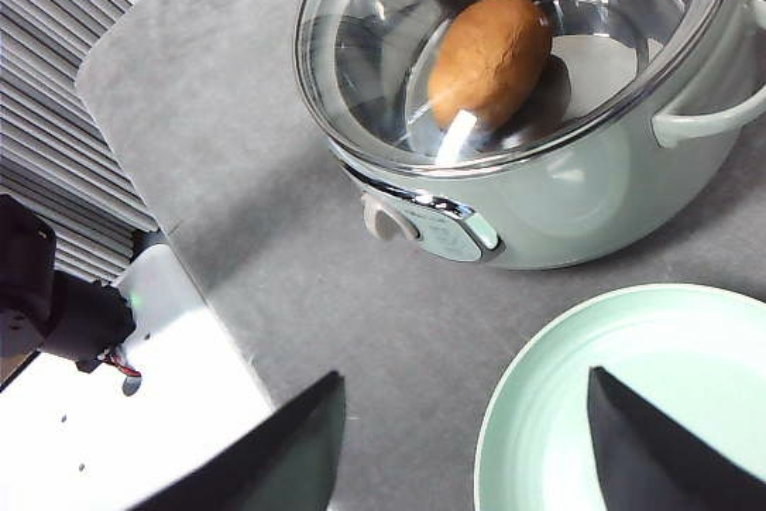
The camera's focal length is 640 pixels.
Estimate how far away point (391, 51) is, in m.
0.430
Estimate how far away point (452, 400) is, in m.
0.393
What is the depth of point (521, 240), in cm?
33.9
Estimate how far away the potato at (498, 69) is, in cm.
38.0
